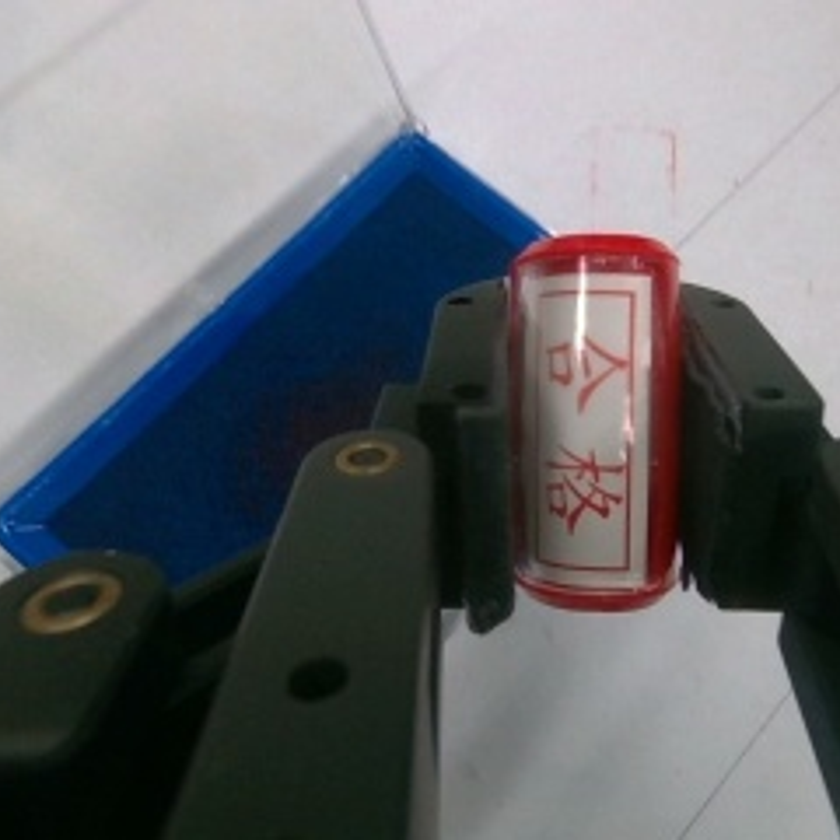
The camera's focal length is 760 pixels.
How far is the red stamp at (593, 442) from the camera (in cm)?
9.8
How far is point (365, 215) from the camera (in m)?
0.184
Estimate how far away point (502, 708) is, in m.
0.169
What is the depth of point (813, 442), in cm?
8.3
